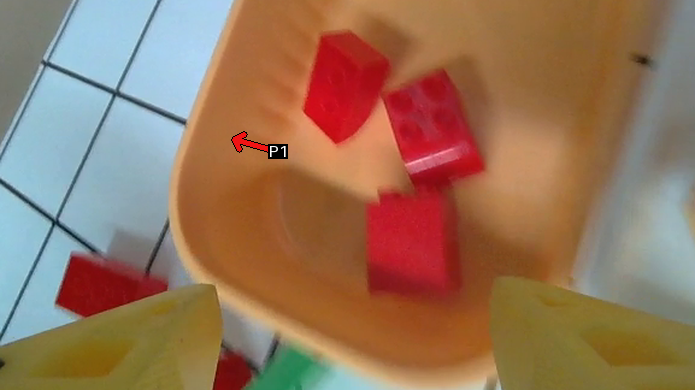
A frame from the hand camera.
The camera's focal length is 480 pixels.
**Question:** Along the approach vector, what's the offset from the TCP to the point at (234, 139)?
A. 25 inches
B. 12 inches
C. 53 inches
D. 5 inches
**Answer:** D

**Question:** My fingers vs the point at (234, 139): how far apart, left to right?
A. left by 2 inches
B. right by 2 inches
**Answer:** A

